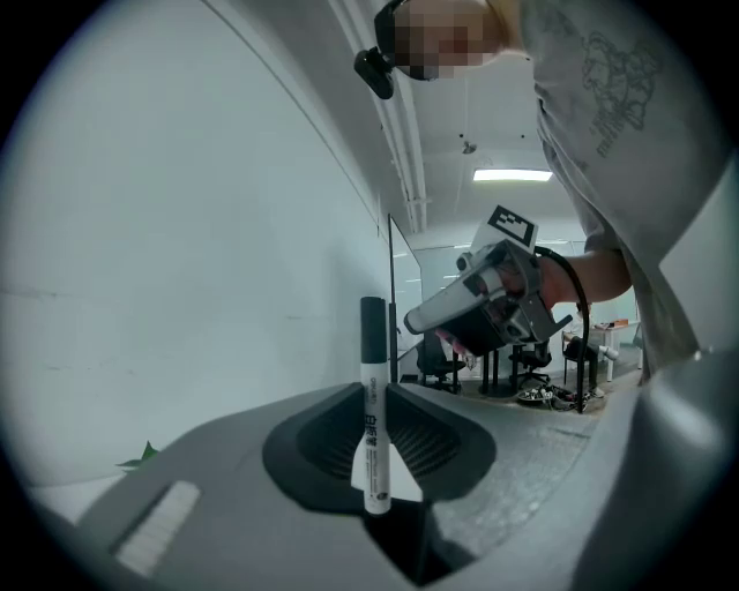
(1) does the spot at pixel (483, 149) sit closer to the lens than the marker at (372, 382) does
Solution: Nope.
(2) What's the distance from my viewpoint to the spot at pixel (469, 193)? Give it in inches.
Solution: ~99.0 in.
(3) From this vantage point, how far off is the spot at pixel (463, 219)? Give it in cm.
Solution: ~270.0 cm.
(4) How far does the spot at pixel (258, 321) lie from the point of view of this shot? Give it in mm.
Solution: ~471 mm.
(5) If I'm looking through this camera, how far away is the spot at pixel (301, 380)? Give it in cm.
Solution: ~61.2 cm.
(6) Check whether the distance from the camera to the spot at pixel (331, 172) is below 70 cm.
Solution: Nope.
